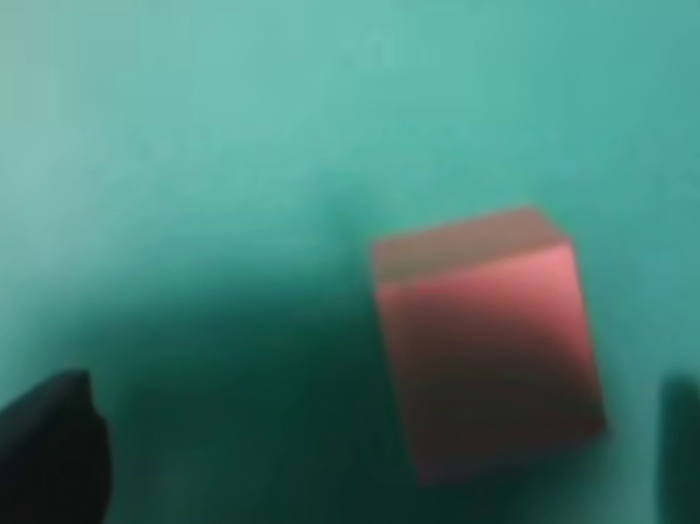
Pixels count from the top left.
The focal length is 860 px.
what depth is the surface at (190, 195) at
=> 0.148 m.
nearer the camera? the surface at (213, 200) or the surface at (97, 500)
=> The surface at (97, 500).
Depth reading at the surface at (471, 458)?
=> 0.131 m.
What is the distance between the camera and the green table at (209, 18)?
=> 0.141 m.
Length of the straight line joining the green table at (209, 18) and the surface at (265, 510)?
=> 0.088 m.
Okay, the surface at (265, 510) versus the surface at (4, 467): which one's closer to the camera?
=> The surface at (4, 467).
Quick one: depth of the surface at (65, 435)?
=> 0.111 m.
